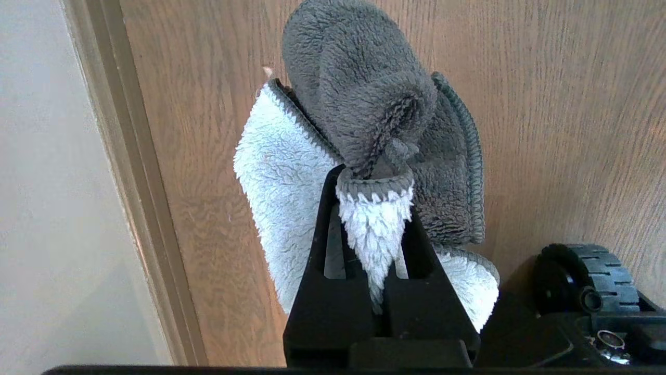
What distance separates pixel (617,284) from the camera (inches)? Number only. 15.0
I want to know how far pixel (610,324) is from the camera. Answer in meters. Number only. 0.340
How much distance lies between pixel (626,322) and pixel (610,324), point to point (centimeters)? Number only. 1.7
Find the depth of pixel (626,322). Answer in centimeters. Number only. 34.0
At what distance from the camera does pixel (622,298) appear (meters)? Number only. 0.372
